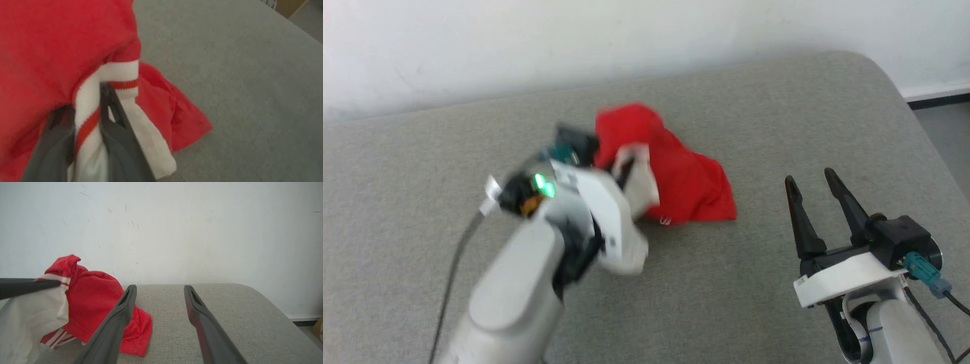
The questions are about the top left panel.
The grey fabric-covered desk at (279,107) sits 14.1 in from the camera.
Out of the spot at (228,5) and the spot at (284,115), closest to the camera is the spot at (284,115).
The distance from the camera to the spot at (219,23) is 17.0 in.
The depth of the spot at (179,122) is 10.6 in.
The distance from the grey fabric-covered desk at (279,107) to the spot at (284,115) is 0.4 in.
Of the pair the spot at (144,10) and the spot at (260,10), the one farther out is the spot at (260,10).
